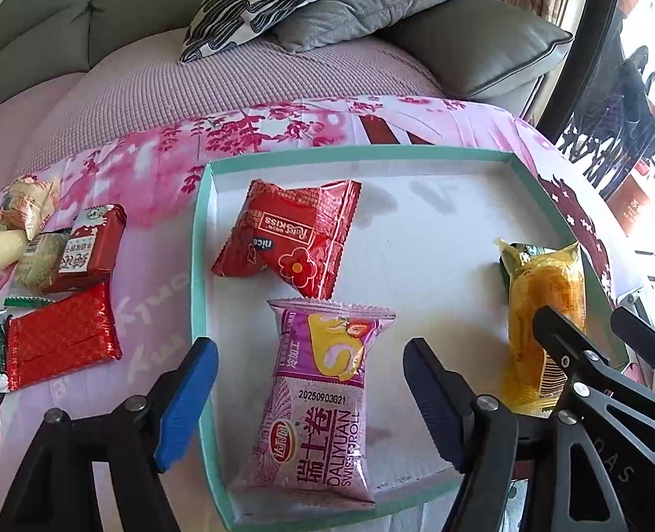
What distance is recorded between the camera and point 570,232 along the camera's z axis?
0.206m

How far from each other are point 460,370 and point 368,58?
17.65 inches

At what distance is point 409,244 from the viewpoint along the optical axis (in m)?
0.214

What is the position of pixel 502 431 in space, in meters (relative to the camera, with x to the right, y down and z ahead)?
(0.046, 0.043, 0.061)

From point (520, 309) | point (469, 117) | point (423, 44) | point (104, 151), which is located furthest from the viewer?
point (423, 44)

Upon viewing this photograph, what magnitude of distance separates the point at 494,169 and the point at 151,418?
1.069ft

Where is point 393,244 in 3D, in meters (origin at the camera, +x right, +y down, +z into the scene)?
(0.046, -0.015, 0.213)

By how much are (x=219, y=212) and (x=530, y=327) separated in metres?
0.219

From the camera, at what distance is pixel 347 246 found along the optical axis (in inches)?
8.17

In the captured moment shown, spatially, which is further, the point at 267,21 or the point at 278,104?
the point at 267,21

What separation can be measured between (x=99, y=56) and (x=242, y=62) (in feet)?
2.054

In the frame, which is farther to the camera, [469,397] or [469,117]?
[469,117]

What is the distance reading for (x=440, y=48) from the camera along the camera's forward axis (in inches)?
15.33

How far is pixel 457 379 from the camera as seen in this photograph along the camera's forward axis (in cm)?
8.4

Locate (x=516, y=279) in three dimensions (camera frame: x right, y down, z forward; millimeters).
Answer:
(111, 8, 154)

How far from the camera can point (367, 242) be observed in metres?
0.211

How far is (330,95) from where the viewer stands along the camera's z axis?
0.341 metres

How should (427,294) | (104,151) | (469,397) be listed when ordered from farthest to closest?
(104,151) → (427,294) → (469,397)

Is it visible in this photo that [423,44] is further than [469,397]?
Yes

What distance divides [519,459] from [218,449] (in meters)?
0.129

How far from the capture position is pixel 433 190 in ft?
0.817

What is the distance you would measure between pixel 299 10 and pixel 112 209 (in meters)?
0.409

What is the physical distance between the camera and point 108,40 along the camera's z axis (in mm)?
500
